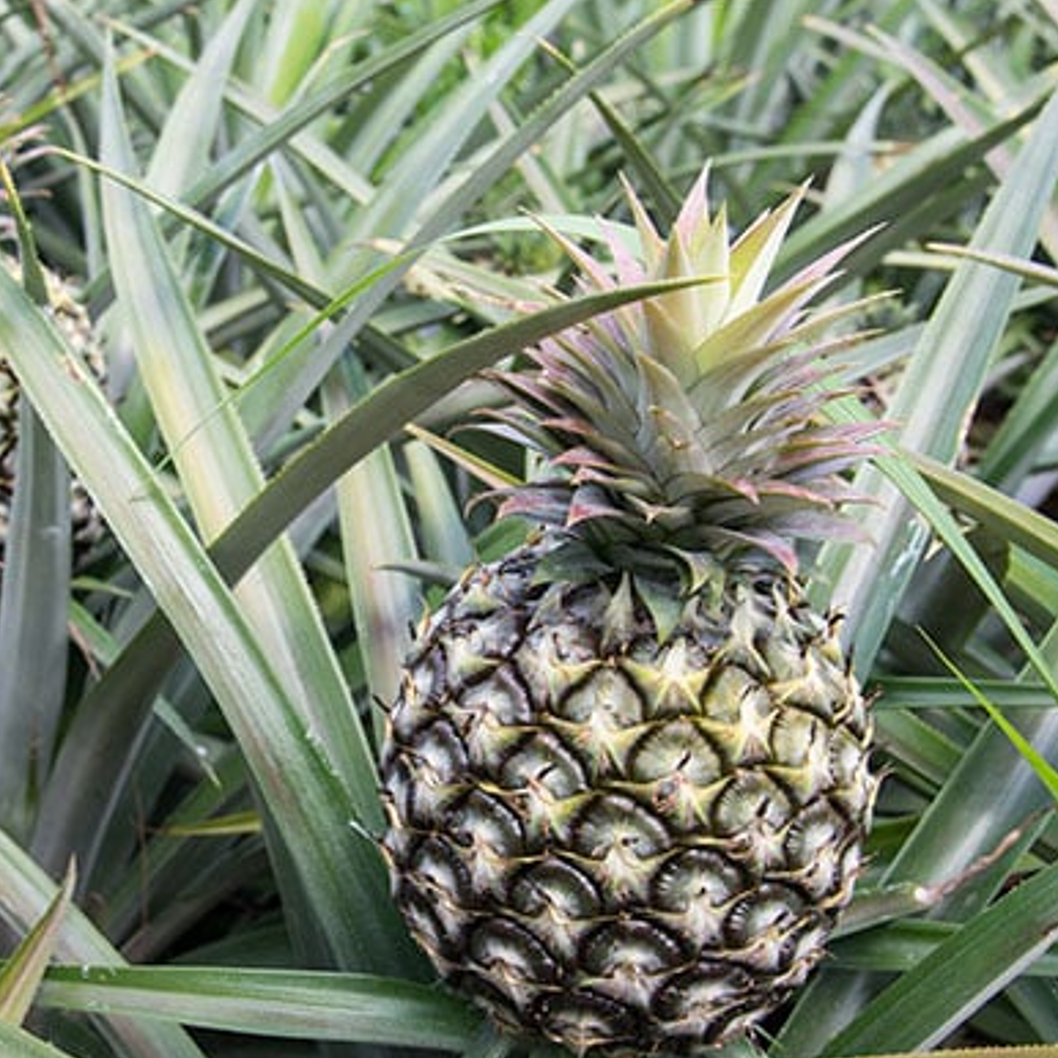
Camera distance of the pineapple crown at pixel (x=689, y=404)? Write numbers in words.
fifty-seven centimetres

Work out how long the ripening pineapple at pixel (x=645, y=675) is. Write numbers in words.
twenty-two centimetres

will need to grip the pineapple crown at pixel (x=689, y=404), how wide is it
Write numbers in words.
ten centimetres

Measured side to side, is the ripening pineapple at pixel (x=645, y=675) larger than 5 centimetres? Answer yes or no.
yes

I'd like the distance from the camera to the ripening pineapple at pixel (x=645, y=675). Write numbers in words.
fifty-seven centimetres

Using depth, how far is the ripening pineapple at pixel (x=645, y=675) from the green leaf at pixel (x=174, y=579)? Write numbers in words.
fourteen centimetres

